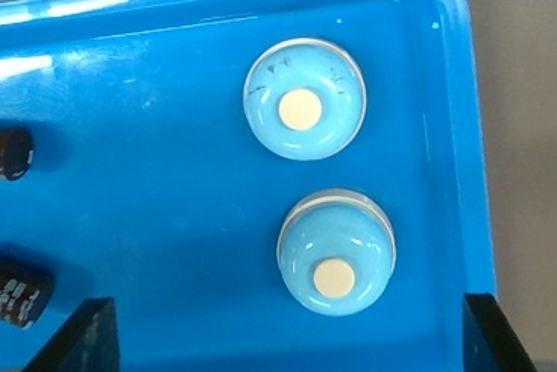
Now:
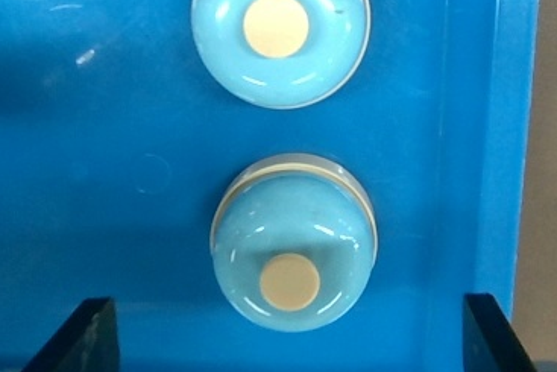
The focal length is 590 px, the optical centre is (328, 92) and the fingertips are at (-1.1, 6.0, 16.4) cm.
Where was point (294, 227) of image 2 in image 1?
[333, 241]
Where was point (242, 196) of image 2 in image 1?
[295, 224]
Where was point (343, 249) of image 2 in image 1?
[370, 253]
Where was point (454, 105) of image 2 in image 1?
[434, 140]
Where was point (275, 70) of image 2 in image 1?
[305, 136]
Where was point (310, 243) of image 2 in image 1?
[345, 251]
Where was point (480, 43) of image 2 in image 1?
[441, 98]
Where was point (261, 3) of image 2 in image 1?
[288, 96]
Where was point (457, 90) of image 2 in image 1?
[434, 130]
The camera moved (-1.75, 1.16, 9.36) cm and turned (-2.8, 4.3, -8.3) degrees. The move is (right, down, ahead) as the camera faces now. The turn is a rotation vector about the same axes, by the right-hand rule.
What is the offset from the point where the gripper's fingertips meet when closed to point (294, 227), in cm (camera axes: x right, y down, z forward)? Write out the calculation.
In image 1: (333, 241)
Lens distortion: small
Corrected for the turn = (333, 241) rotated by (2.8, -4.3, 8.3) degrees = (270, 207)
Shift in x = 270 - 294 = -24 px
Pixels from centre = 270 - 328 = -58 px
Depth = (focal length * move right - pixels from centre * move ahead) / shift = (590 * (-1.75) - (-58) * 9.36) / (-24) = (-1032.5 - (-542.88)) / (-24) = -489.62 / (-24) = 20.4 cm
Right of the camera = (x - centre x) * depth / focal length = (294 - 328) * 20.4 / 590 = -1.2 cm
Down from the camera = (y - centre y) * depth / focal length = (227 - 92) * 20.4 / 590 = 4.7 cm
From the fingertips = (right, down, depth) - fingertips = (-1.2, 4.7, 20.4) - (-1.1, 6.0, 16.4) = (-0.1, -1.3, 4.0) cm
Between the fingers? no
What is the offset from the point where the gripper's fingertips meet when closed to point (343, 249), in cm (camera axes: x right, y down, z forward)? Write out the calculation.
In image 1: (370, 253)
Lens distortion: small
Corrected for the turn = (370, 253) rotated by (2.8, -4.3, 8.3) degrees = (304, 223)
Shift in x = 304 - 343 = -39 px
Pixels from centre = 304 - 328 = -24 px
Depth = (focal length * move right - pixels from centre * move ahead) / shift = (590 * (-1.75) - (-24) * 9.36) / (-39) = (-1032.5 - (-224.64)) / (-39) = -807.86 / (-39) = 20.7 cm
Right of the camera = (x - centre x) * depth / focal length = (343 - 328) * 20.7 / 590 = 0.5 cm
Down from the camera = (y - centre y) * depth / focal length = (249 - 92) * 20.7 / 590 = 5.5 cm
From the fingertips = (right, down, depth) - fingertips = (0.5, 5.5, 20.7) - (-1.1, 6.0, 16.4) = (1.6, -0.5, 4.3) cm
Between the fingers? no
